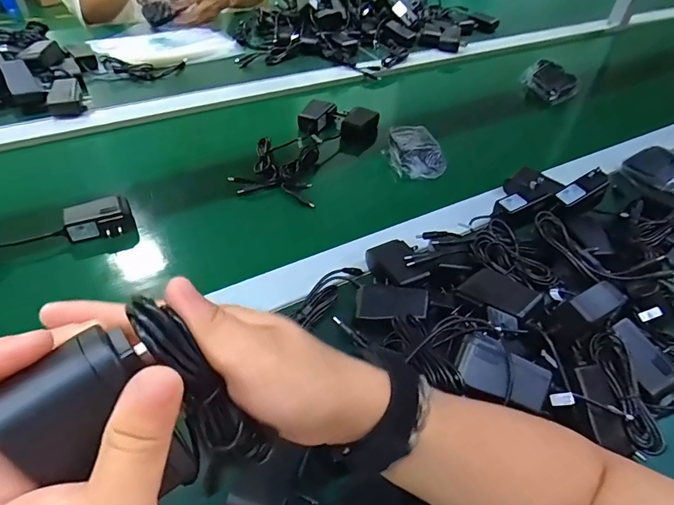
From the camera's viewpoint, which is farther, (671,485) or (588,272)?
(588,272)

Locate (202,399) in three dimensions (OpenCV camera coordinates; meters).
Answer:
(-0.055, 0.060, 0.182)

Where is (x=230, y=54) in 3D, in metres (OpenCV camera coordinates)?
(-0.213, -0.395, 0.886)

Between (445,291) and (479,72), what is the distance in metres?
0.732

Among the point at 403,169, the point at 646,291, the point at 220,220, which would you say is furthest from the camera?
the point at 220,220

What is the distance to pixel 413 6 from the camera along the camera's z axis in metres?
1.054

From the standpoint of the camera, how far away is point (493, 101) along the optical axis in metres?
1.031

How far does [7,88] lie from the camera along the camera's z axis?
0.690 metres

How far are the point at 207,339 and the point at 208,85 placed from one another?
0.814m

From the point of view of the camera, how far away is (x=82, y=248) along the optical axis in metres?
0.525

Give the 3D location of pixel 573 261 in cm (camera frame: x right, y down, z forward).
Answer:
(24.7, 1.0, 46.2)

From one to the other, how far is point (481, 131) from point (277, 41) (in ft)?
1.771

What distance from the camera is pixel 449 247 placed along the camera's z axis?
47.9 cm

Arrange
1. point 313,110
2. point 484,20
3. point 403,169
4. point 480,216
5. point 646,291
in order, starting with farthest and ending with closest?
1. point 484,20
2. point 313,110
3. point 403,169
4. point 480,216
5. point 646,291

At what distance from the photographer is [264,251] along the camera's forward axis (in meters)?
0.803

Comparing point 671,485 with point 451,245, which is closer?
point 671,485

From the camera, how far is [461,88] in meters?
1.070

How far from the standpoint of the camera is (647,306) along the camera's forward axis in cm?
43.2

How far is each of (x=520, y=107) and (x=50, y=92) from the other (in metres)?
0.893

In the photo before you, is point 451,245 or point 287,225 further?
point 287,225

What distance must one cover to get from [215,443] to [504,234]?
391 millimetres

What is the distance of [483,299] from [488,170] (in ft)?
2.912

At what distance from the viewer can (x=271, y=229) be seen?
0.792 metres
